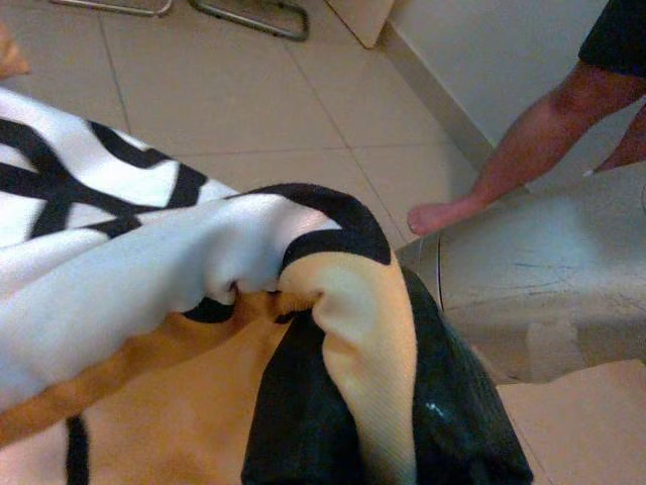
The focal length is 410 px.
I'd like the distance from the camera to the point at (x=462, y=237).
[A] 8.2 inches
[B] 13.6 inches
A
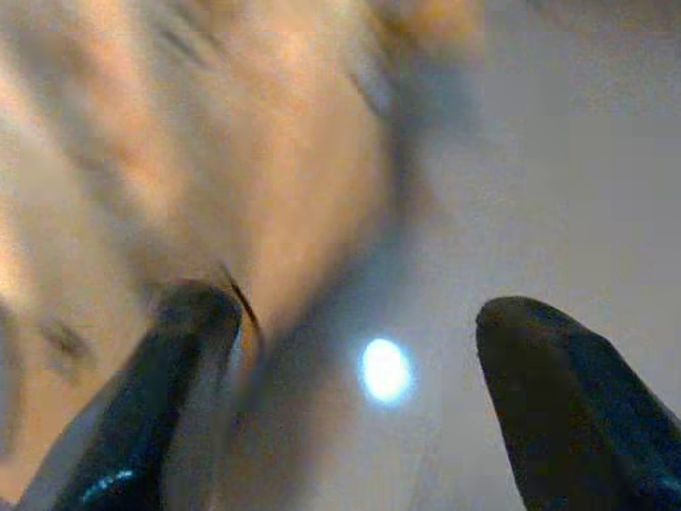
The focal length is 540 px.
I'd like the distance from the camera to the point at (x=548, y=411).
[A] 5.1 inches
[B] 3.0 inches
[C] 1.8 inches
B
